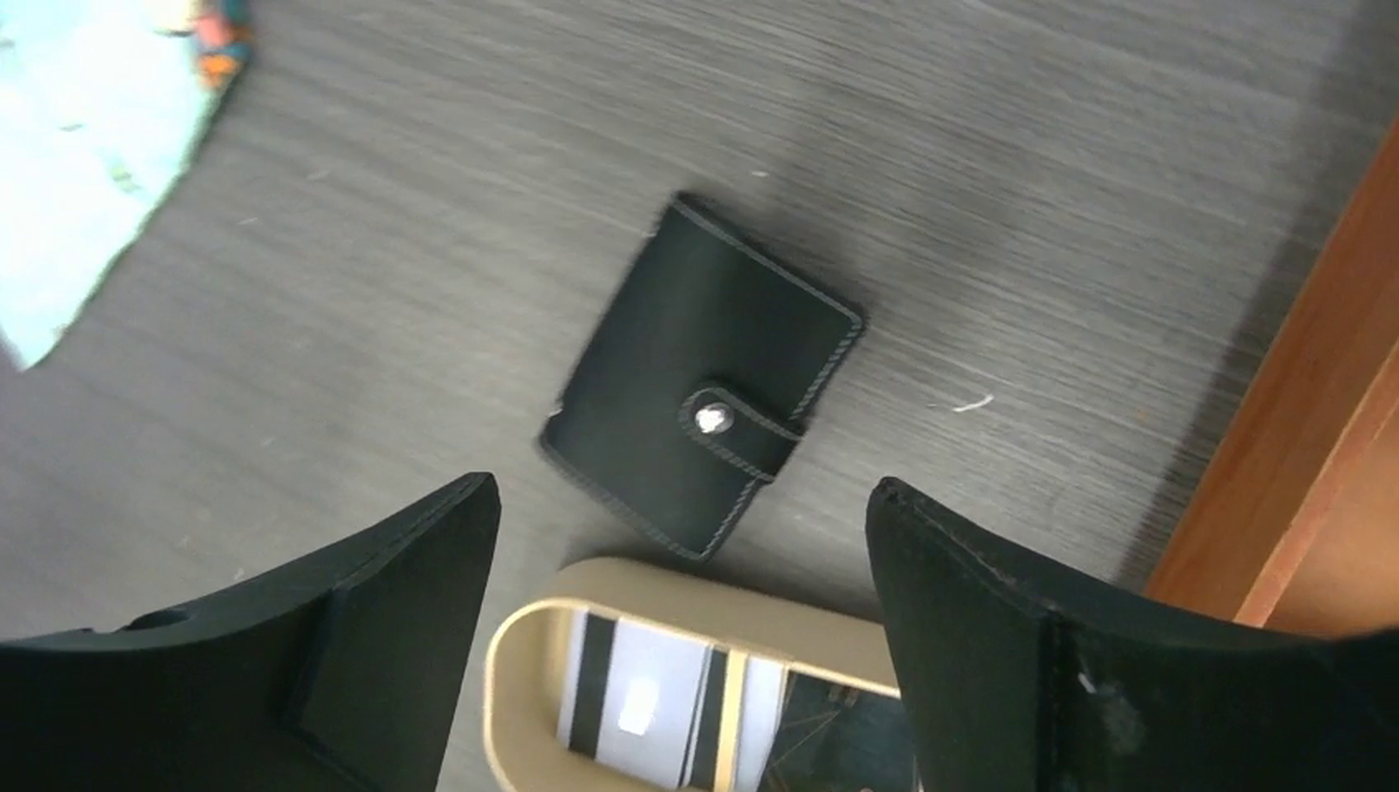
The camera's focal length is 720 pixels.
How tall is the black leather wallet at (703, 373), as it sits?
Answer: It stands 0.027 metres high.
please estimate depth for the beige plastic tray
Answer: The beige plastic tray sits about 0.276 metres away.
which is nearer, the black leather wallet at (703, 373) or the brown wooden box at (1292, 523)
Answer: The brown wooden box, it seems.
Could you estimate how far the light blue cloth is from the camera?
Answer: Estimated at 0.293 metres.
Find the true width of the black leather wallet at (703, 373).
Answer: Something like 0.077 metres.
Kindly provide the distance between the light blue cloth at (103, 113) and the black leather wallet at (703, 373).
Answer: That's roughly 0.278 metres.
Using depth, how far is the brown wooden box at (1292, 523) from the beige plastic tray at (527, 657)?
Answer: Close to 0.243 metres.
